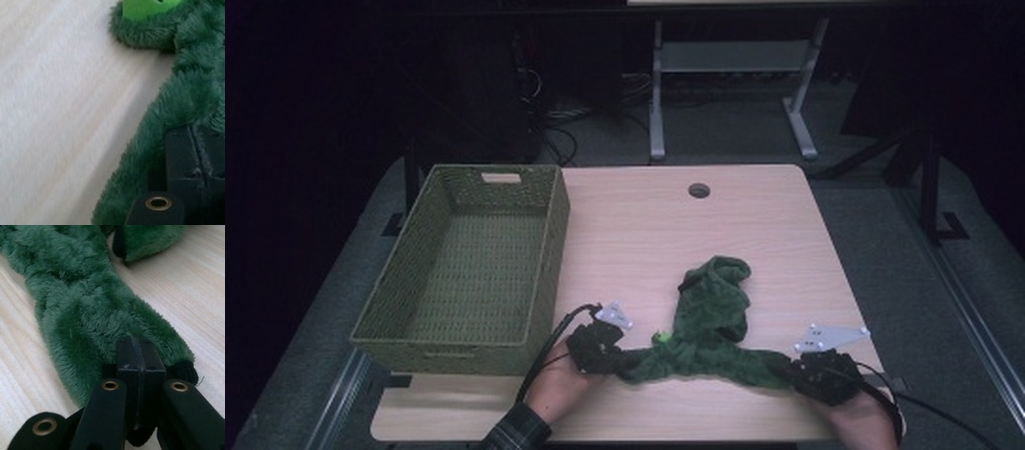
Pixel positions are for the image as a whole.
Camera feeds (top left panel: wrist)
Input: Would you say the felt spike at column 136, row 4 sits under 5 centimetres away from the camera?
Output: no
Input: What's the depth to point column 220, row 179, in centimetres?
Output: Around 7.0 centimetres.
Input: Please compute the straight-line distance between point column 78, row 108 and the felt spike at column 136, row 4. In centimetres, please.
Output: About 4.4 centimetres apart.
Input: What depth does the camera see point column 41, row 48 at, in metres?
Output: Looks like 0.123 metres.
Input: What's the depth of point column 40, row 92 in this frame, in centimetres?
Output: Looks like 11.7 centimetres.
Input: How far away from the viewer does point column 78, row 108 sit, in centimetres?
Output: That's 11.6 centimetres.
